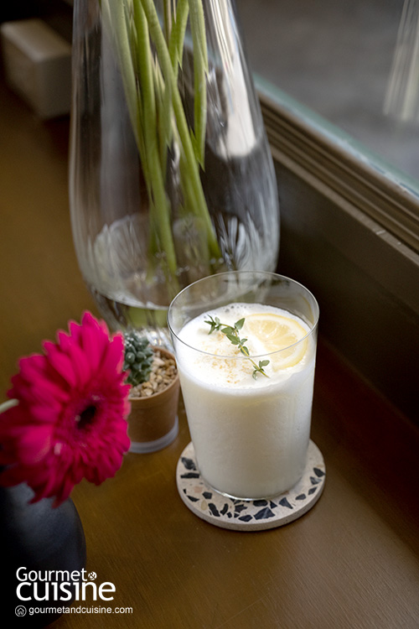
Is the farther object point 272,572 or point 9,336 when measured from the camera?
point 9,336

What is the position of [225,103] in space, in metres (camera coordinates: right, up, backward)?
(0.01, 0.18, -0.56)

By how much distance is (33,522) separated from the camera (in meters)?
0.41

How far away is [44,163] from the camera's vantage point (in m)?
1.05

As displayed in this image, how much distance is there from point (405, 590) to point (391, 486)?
0.10 m

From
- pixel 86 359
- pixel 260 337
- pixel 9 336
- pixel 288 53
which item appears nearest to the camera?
pixel 86 359

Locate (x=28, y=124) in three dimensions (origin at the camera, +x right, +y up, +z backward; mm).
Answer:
(-322, 338, -1163)

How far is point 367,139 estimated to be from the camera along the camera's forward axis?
0.72 m

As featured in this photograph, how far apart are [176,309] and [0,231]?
48 cm

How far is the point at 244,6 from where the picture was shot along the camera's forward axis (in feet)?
3.14

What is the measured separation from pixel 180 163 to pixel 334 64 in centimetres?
39

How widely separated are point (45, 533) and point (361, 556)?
0.78 feet

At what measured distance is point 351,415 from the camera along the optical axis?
2.03ft

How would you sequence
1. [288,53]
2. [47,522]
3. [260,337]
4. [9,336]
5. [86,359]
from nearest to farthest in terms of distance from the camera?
[86,359], [47,522], [260,337], [9,336], [288,53]

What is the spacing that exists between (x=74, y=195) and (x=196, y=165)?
13cm

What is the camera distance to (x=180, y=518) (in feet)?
1.77

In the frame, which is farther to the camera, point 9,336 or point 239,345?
point 9,336

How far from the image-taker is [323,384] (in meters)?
0.65

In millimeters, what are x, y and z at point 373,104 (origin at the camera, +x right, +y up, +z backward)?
(191, 245, -762)

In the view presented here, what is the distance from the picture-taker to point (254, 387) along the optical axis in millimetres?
461

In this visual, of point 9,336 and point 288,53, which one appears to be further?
point 288,53

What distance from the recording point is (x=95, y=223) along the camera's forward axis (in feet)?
2.02

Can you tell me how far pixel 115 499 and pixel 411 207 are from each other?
0.36m
